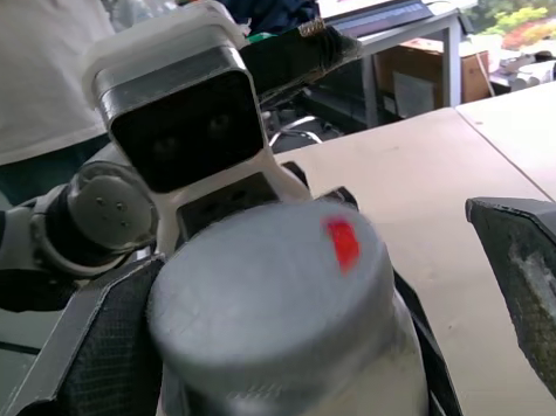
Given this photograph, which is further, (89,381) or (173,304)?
(173,304)

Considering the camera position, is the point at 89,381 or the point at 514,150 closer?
the point at 89,381

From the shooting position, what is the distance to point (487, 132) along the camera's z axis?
22.67 inches

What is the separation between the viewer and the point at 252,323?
0.263ft

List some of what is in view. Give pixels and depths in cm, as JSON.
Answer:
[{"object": "white shirt", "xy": [12, 47], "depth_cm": 90.3}]

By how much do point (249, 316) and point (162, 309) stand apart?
0.063 ft

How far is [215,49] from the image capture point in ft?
0.400

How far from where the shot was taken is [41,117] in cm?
94.1

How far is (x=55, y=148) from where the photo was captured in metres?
0.952

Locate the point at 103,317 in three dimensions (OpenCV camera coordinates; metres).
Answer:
(-0.027, 0.017, 0.072)

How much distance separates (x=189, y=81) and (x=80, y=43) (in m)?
0.979

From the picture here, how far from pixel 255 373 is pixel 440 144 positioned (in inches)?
22.32

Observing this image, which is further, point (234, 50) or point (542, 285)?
point (234, 50)

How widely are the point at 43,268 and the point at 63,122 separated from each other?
75.9 cm

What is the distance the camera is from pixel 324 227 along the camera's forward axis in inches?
3.68

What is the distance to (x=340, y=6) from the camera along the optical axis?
127.8 cm

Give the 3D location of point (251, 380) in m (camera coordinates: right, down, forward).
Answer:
(-0.005, 0.029, 0.077)

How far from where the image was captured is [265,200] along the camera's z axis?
5.99 inches
